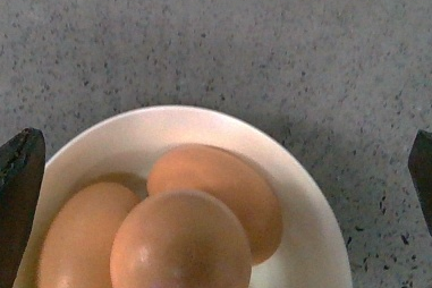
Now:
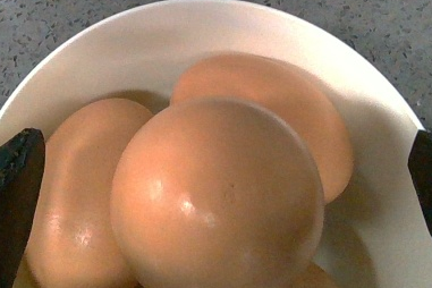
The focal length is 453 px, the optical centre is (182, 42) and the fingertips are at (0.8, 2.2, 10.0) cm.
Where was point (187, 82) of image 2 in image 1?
[160, 171]
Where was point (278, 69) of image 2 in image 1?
[229, 160]
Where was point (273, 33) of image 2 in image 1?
[227, 132]
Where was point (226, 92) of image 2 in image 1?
[190, 178]
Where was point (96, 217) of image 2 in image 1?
[98, 277]
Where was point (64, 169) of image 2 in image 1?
[71, 242]
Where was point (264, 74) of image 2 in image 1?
[218, 164]
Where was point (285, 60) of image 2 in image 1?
[235, 151]
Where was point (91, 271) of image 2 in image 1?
out of view
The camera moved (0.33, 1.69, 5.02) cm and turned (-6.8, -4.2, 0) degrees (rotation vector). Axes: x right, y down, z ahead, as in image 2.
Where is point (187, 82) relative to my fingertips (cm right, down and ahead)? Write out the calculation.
Match in image 1: (160, 171)
Lens distortion: small
Without the rotation = (160, 171) rotated by (6.8, 4.2, 0) degrees = (193, 114)
Disparity in y = 114 − 82 = 32 px
Pixels from centre = 114 − 42 = 72 px
Depth = (focal length × move down − pixels from centre × move ahead) ÷ disparity = (453 × 1.69 − 72 × 5.02) ÷ 32 = (765.57 − 361.44) ÷ 32 = 404.13 ÷ 32 = 12.6 cm
Right of the camera = (x − centre x) × depth ÷ focal length = (187 − 182) × 12.6 ÷ 453 = 0.1 cm
Down from the camera = (y − centre y) × depth ÷ focal length = (82 − 42) × 12.6 ÷ 453 = 1.1 cm
Offset = (right, down, depth) − fingertips = (0.1, 1.1, 12.6) − (0.8, 2.2, 10.0) = (-0.7, -1.1, 2.6) cm
If I closed now, would that point be between the fingertips? no
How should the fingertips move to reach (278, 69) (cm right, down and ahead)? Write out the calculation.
Match in image 1: (229, 160)
Lens distortion: small
Without the rotation = (229, 160) rotated by (6.8, 4.2, 0) degrees = (261, 105)
Disparity in y = 105 − 69 = 36 px
Pixels from centre = 105 − 42 = 63 px
Depth = (focal length × move down − pixels from centre × move ahead) ÷ disparity = (453 × 1.69 − 63 × 5.02) ÷ 36 = (765.57 − 316.26) ÷ 36 = 449.31 ÷ 36 = 12.5 cm
Right of the camera = (x − centre x) × depth ÷ focal length = (278 − 182) × 12.5 ÷ 453 = 2.6 cm
Down from the camera = (y − centre y) × depth ÷ focal length = (69 − 42) × 12.5 ÷ 453 = 0.7 cm
Offset = (right, down, depth) − fingertips = (2.6, 0.7, 12.5) − (0.8, 2.2, 10.0) = (1.8, -1.5, 2.5) cm
If I closed now, would that point be between the fingertips? no
